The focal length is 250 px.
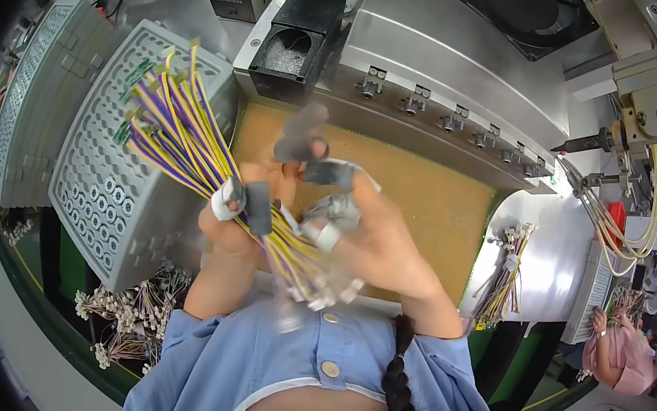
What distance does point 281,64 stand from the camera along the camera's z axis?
0.235 metres

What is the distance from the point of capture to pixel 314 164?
0.185 meters

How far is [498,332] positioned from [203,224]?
1088 millimetres

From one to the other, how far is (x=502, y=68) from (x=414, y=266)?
1.038 ft

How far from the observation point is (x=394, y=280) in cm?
19.2

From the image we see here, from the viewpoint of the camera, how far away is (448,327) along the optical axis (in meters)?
0.262

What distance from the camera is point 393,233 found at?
0.600 ft

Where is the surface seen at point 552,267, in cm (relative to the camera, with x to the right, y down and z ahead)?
(65.0, 18.5, 48.2)

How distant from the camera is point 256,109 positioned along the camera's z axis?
1.120ft

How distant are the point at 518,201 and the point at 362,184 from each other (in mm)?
526

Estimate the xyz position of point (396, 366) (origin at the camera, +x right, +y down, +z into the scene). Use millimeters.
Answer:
(64, 160, 200)

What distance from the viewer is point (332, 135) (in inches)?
14.16

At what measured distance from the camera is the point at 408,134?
0.346 m

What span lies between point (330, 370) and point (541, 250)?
0.655 meters

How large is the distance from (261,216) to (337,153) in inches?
9.12

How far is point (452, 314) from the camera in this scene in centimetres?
26.8

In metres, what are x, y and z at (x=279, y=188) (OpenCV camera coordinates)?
(-0.042, -0.015, 0.208)
